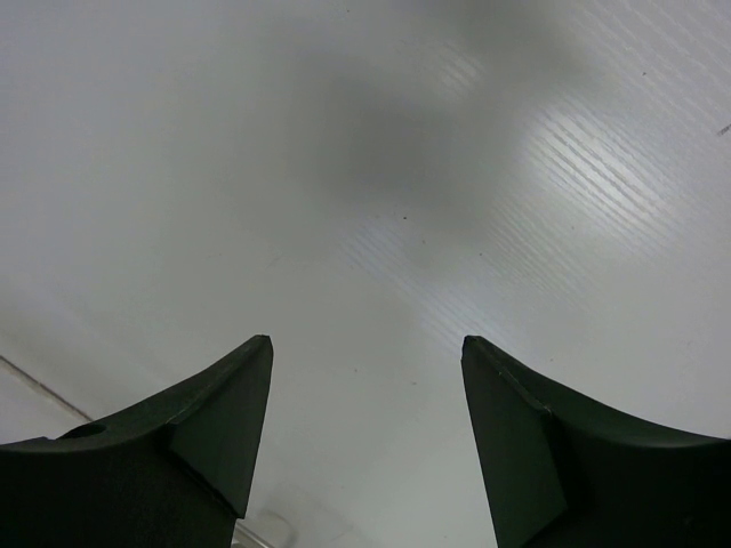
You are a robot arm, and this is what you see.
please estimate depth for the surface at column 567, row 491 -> 70 millimeters.
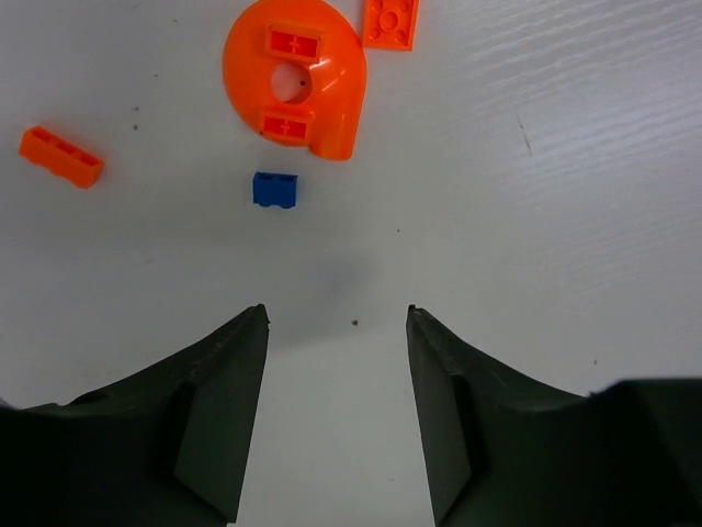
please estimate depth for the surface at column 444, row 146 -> 156 millimeters.
